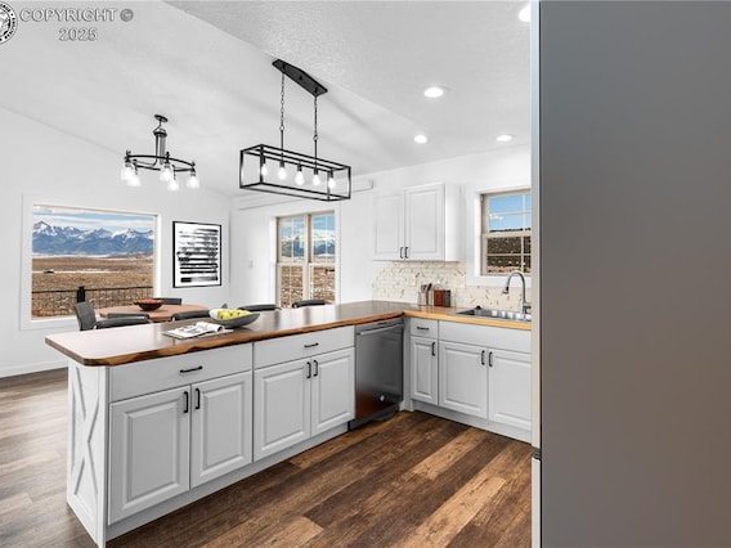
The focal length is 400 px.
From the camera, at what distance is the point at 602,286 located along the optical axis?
70 centimetres

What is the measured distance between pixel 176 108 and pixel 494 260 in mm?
3489

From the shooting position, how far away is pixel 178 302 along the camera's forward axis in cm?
516

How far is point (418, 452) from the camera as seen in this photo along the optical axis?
9.10 feet

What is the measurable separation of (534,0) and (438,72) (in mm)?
1568

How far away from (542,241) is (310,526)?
1.90m

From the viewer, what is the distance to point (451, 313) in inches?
139

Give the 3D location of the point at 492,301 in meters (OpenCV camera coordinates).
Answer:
(1.23, 0.27, 3.80)

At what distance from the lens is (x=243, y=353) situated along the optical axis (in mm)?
2372

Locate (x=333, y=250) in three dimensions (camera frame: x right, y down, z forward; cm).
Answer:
(-42, -32, 543)

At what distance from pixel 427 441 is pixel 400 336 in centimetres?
93

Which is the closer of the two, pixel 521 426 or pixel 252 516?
pixel 252 516

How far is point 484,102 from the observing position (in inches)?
104

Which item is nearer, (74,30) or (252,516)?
(252,516)

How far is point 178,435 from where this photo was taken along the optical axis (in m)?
2.09

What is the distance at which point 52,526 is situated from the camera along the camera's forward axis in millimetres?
2029

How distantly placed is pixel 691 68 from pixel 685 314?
40cm

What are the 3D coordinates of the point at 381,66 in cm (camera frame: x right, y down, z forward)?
(9, -113, 216)

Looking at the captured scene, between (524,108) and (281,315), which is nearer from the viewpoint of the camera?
(524,108)

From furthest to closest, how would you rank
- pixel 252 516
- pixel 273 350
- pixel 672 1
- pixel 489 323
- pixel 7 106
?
pixel 7 106
pixel 489 323
pixel 273 350
pixel 252 516
pixel 672 1

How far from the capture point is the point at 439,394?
3.36 metres

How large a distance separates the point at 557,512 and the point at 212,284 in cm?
660

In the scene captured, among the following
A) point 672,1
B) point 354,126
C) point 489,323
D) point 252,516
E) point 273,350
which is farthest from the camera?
point 354,126
